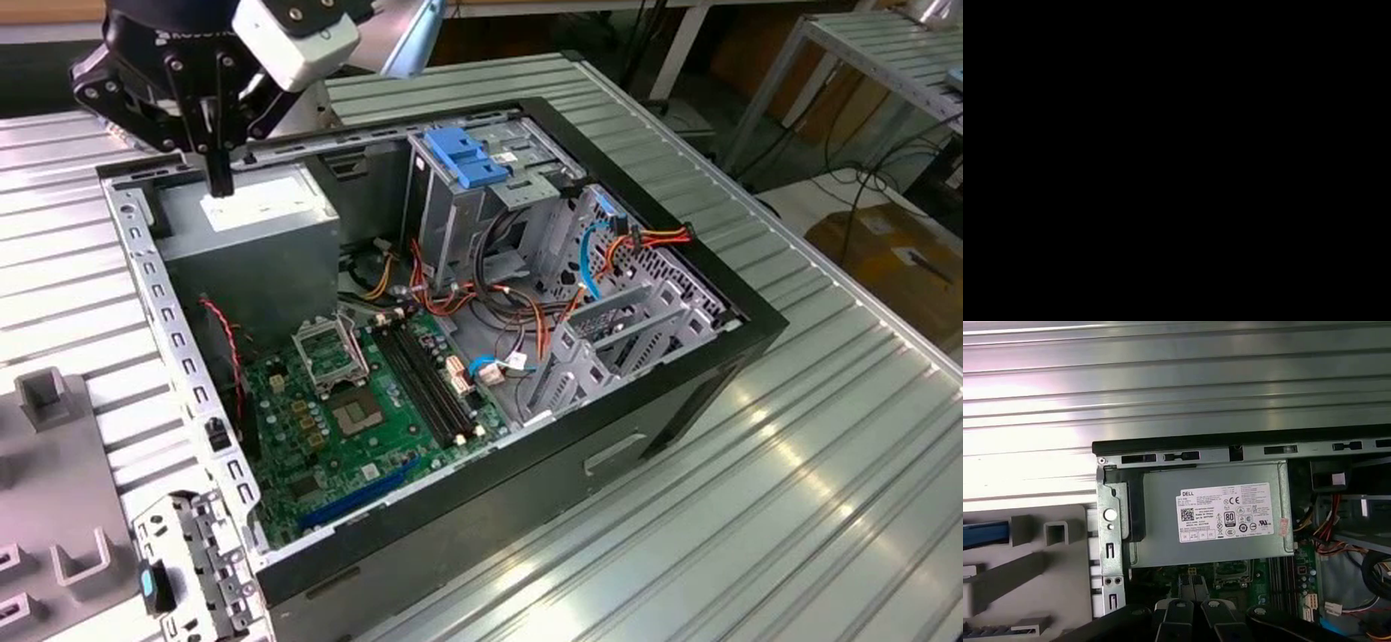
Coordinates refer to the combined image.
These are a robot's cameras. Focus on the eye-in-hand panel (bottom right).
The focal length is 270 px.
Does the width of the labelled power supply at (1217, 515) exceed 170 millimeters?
nope

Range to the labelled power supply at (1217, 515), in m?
Estimated at 0.216 meters.

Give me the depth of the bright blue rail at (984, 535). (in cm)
Roughly 28.8 centimeters from the viewpoint.

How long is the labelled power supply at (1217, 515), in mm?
Roughly 137 millimeters.

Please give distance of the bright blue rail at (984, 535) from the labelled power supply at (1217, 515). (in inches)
I'd say 10.1 inches.

